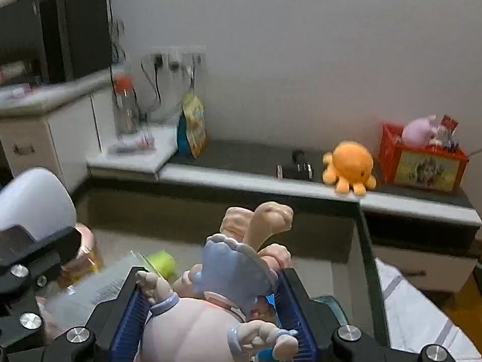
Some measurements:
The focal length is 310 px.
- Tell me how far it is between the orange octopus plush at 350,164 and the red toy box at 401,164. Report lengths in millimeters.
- 217mm
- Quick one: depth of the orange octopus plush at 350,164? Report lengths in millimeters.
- 914mm
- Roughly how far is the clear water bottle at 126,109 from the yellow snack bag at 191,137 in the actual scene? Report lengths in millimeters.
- 319mm
